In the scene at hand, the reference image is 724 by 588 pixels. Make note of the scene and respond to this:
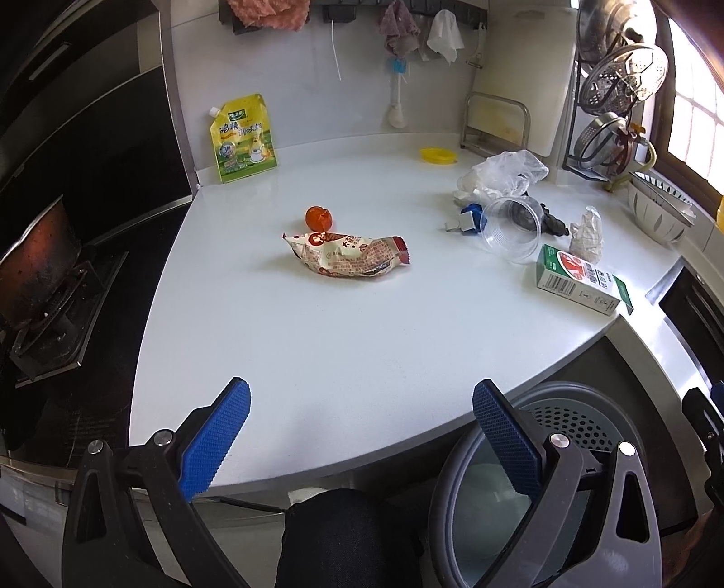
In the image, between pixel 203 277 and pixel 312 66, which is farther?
pixel 312 66

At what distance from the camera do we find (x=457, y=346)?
0.201m

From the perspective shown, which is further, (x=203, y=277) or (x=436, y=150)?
(x=436, y=150)

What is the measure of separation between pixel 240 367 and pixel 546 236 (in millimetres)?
395

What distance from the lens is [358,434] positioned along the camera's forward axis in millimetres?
158

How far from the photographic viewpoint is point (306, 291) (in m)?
0.249

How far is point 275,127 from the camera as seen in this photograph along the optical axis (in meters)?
0.485

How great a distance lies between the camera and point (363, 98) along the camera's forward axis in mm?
497

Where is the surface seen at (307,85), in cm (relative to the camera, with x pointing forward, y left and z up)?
(44.3, 11.5, 45.6)

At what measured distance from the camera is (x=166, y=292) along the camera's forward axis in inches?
10.09

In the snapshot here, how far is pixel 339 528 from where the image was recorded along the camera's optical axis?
0.210 meters

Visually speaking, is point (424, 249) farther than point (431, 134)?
No

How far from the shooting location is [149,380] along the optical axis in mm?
178

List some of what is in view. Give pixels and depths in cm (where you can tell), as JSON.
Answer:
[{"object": "snack wrapper", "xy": [349, 260], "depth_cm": 25.2}, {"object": "white counter", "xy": [344, 335], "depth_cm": 21.3}, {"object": "clear plastic cup", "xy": [512, 229]}, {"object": "pan", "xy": [41, 267]}, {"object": "grey perforated bin", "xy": [487, 504]}, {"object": "clear plastic bag", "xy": [502, 174]}]

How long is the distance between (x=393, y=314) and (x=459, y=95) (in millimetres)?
661

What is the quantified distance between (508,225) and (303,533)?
450mm

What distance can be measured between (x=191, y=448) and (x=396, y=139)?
69.2cm

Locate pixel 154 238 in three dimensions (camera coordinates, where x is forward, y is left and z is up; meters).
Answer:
(0.355, 0.344, 0.107)
